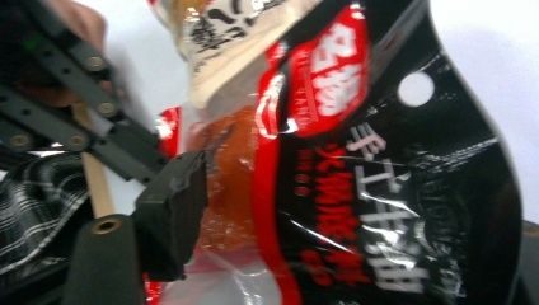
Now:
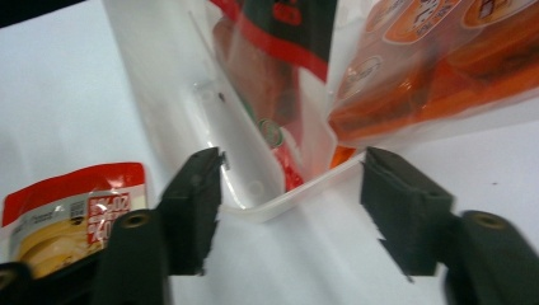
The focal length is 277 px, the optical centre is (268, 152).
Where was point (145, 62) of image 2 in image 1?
out of view
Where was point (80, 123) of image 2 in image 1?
out of view
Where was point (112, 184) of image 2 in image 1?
out of view
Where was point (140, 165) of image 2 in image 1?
out of view
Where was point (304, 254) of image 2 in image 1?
out of view
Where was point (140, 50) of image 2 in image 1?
out of view
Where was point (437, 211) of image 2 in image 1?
on the gripper
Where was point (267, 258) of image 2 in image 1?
out of view
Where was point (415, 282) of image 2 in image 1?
out of view
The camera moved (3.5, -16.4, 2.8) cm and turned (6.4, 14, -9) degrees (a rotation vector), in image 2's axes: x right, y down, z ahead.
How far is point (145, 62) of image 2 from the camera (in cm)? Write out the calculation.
Same point in image 1: out of view, so can't triangulate
Estimated depth ≈ 24.2 cm
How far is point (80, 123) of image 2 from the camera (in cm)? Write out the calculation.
Same point in image 1: out of view, so can't triangulate
Estimated depth ≈ 21.6 cm
